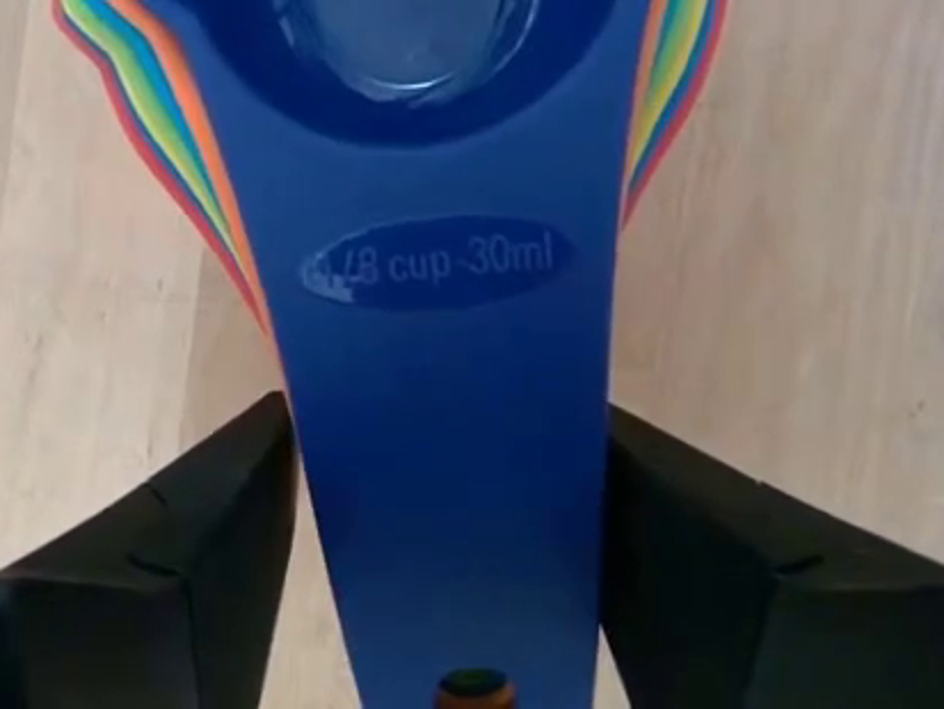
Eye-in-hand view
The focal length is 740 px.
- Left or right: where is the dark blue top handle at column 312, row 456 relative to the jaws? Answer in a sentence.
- To center on the dark blue top handle at column 312, row 456, the arm must translate left.
